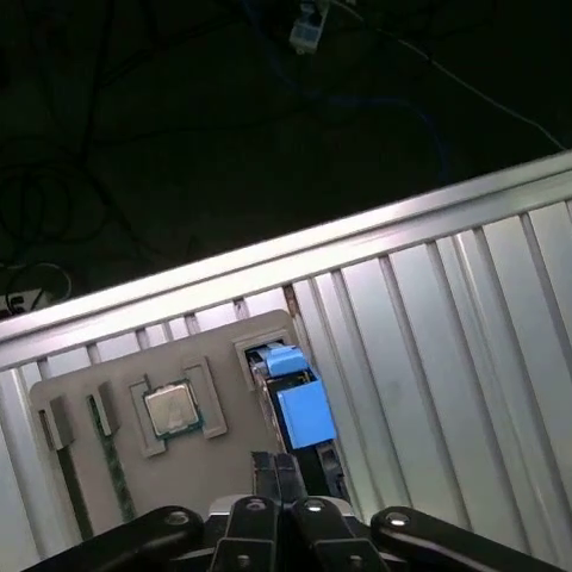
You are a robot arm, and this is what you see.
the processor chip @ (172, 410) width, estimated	3 cm
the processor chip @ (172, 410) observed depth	35 cm
